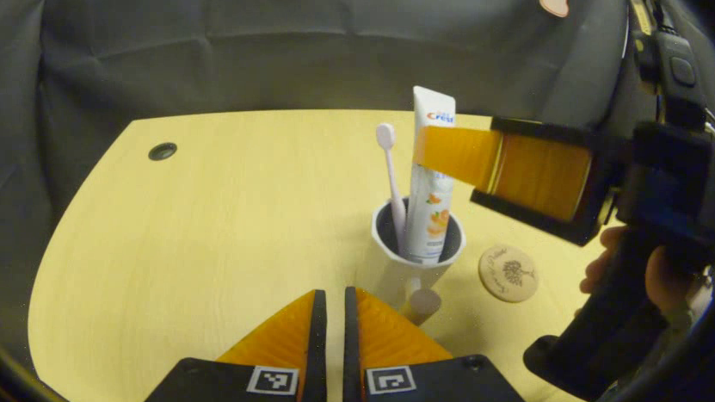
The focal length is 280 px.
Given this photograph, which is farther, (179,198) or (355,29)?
(355,29)

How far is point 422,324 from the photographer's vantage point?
27.4 cm

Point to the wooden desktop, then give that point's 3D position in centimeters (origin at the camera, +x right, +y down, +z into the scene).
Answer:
[224,223], at (-17.6, 3.7, 33.9)

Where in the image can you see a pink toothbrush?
(391, 175)

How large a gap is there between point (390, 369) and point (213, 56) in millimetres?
662

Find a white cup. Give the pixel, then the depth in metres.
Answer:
[418,258], 0.226 metres

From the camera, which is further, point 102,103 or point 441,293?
point 102,103

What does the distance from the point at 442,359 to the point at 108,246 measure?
0.42 m

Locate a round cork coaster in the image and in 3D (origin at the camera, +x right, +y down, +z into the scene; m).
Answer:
(508, 273), at (0.210, 0.117, 0.331)

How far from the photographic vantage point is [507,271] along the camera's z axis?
1.093ft

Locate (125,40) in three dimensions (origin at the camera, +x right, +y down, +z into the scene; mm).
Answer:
(-534, -414, 354)

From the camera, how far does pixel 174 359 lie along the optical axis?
192mm

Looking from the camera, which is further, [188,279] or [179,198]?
[179,198]

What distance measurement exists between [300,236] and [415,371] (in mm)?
288

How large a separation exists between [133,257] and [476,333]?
1.429ft

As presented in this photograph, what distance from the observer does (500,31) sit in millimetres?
502

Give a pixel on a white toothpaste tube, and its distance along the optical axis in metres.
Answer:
(432, 192), 0.205 metres

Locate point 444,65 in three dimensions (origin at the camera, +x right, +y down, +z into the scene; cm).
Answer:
(22.2, -36.4, 57.2)

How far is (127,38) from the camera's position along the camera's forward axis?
35.3 cm

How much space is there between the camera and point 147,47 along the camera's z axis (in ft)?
1.30

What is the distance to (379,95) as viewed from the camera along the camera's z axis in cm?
61.8

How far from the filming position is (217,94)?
0.54 m
